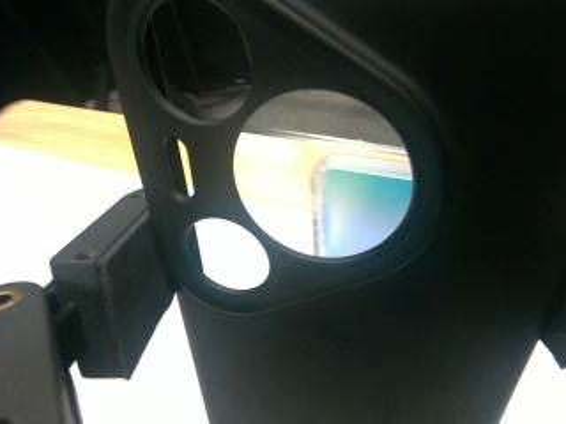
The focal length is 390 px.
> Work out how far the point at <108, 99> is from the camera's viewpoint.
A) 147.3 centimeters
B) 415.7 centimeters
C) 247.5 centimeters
A
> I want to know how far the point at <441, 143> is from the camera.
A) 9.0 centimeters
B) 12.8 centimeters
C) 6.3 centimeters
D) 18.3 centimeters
C
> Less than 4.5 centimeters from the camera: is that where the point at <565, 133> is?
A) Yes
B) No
B
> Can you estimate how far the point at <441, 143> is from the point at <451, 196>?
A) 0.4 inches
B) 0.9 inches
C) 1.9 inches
A
